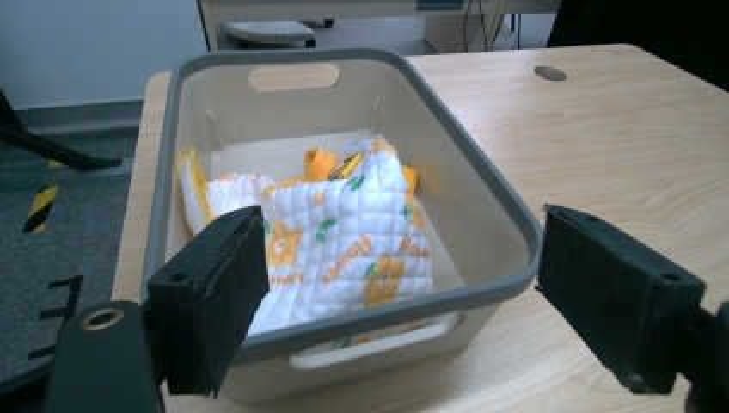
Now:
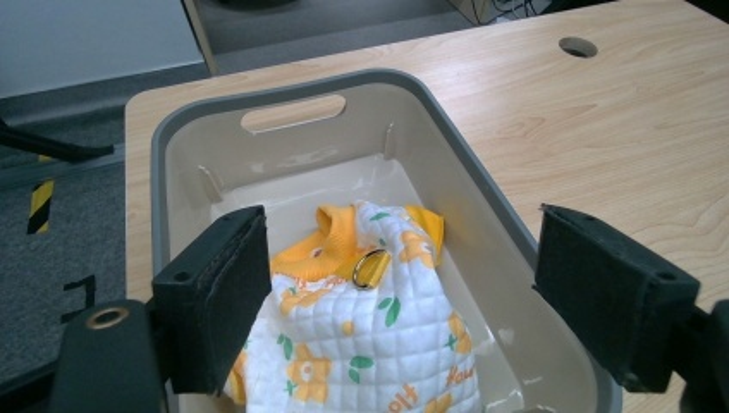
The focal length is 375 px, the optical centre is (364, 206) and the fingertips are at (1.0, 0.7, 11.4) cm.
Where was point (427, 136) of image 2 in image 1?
[407, 102]
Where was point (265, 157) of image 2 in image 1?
[265, 116]
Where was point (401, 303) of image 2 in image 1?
[366, 177]
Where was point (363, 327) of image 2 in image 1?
[331, 196]
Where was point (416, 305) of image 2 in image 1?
[379, 178]
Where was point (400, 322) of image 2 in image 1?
[363, 188]
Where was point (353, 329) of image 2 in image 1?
[323, 198]
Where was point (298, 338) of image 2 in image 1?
[276, 216]
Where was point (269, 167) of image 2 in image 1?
[267, 126]
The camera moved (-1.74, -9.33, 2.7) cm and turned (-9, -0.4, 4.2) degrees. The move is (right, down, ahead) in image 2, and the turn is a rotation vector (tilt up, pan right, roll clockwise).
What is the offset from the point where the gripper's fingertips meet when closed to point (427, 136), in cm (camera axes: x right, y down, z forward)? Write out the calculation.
In image 1: (407, 102)
Lens distortion: small
With the camera's turn undone = (407, 102) rotated by (9, 0.4, -4.2) degrees = (402, 32)
Shift in y = 32 - 136 = -104 px
Pixels from centre = 32 - 206 = -174 px
Depth = (focal length * move down - pixels from centre * move ahead) / shift = (375 * (-9.33) - (-174) * 2.7) / (-104) = (-3498.75 - (-469.8)) / (-104) = -3028.95 / (-104) = 29.1 cm
Right of the camera = (x - centre x) * depth / focal length = (427 - 364) * 29.1 / 375 = 4.9 cm
Down from the camera = (y - centre y) * depth / focal length = (136 - 206) * 29.1 / 375 = -5.4 cm
From the fingertips = (right, down, depth) - fingertips = (4.9, -5.4, 29.1) - (1.0, 0.7, 11.4) = (3.9, -6.1, 17.7) cm
If I closed now, would that point be between the fingertips? no
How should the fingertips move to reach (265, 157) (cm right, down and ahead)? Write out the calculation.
In image 1: (265, 116)
Lens distortion: small
With the camera's turn undone = (265, 116) rotated by (9, 0.4, -4.2) degrees = (254, 59)
Shift in y = 59 - 157 = -98 px
Pixels from centre = 59 - 206 = -147 px
Depth = (focal length * move down - pixels from centre * move ahead) / shift = (375 * (-9.33) - (-147) * 2.7) / (-98) = (-3498.75 - (-396.9)) / (-98) = -3101.85 / (-98) = 31.7 cm
Right of the camera = (x - centre x) * depth / focal length = (265 - 364) * 31.7 / 375 = -8.4 cm
Down from the camera = (y - centre y) * depth / focal length = (157 - 206) * 31.7 / 375 = -4.1 cm
From the fingertips = (right, down, depth) - fingertips = (-8.4, -4.1, 31.7) - (1.0, 0.7, 11.4) = (-9.4, -4.8, 20.3) cm
If I closed now, would that point be between the fingertips? no
